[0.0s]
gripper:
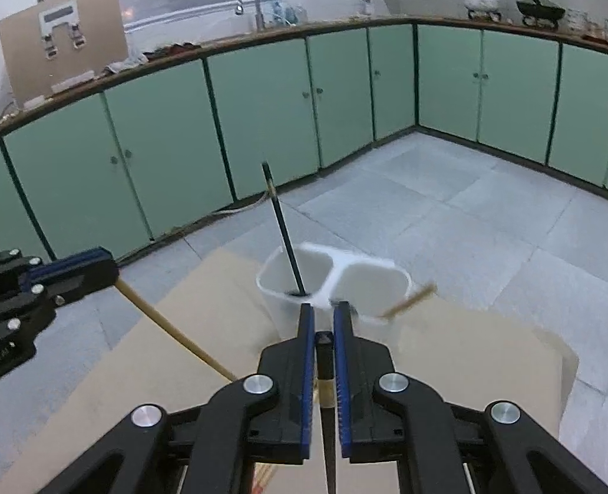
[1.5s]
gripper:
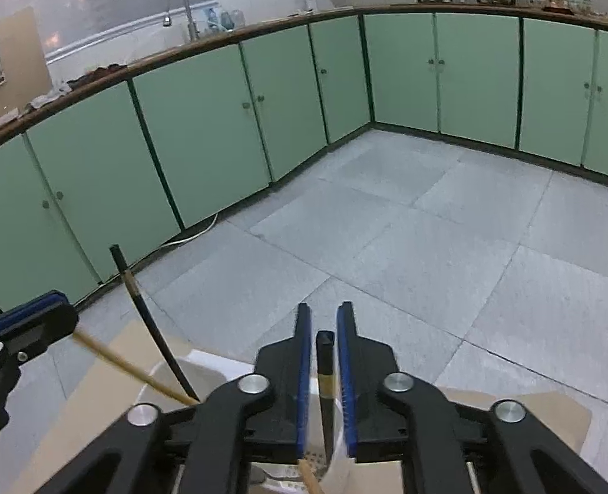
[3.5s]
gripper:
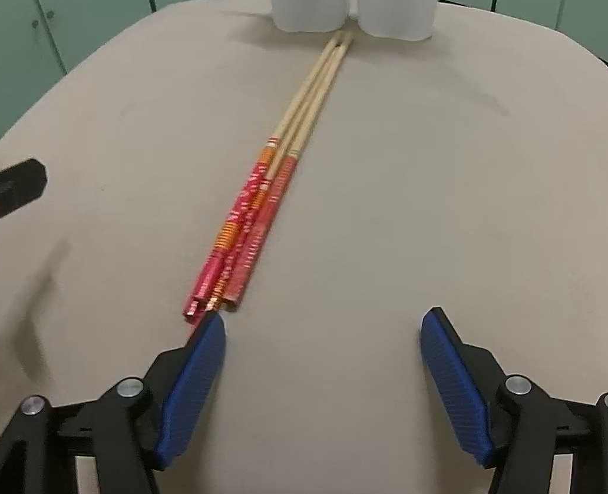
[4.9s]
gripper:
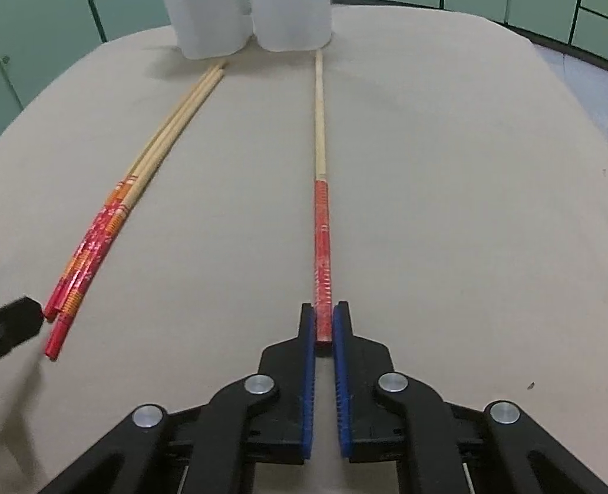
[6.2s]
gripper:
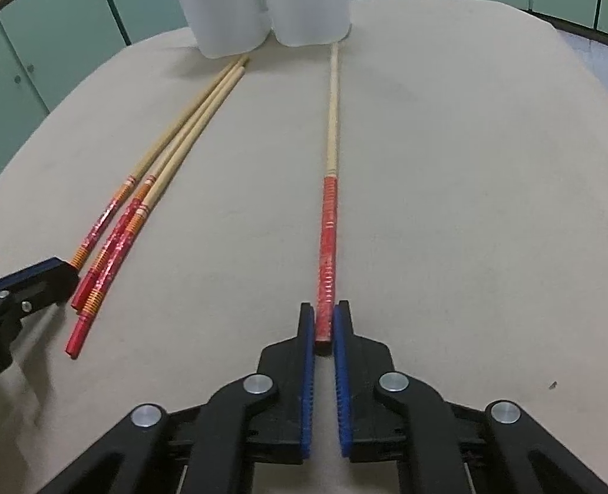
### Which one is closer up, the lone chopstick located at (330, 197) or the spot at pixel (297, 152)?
lone chopstick located at (330, 197)

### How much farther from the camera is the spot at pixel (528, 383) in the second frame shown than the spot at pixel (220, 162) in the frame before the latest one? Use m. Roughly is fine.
0.6

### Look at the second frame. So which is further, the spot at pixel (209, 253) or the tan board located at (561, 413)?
spot at pixel (209, 253)

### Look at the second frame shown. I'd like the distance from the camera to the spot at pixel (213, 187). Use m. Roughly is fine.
1.5

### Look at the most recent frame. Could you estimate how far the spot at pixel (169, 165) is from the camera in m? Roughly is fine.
0.2

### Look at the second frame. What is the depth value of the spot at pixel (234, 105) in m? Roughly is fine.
1.4

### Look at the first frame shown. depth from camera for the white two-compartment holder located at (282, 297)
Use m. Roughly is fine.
0.3

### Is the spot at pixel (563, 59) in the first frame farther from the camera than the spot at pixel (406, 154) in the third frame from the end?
yep

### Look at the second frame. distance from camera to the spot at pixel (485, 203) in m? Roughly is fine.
1.4

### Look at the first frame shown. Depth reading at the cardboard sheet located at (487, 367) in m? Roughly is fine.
0.4

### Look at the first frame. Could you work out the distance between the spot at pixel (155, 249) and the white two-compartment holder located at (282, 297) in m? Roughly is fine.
1.4

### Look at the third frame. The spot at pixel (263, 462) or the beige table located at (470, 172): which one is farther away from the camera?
beige table located at (470, 172)

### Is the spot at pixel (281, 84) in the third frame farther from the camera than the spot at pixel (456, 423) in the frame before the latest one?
yep

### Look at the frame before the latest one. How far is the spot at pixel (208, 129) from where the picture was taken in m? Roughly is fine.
0.2

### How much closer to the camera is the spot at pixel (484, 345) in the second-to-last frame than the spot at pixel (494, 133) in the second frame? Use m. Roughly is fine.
1.5

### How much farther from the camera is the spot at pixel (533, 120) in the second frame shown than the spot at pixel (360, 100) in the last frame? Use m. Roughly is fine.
1.2

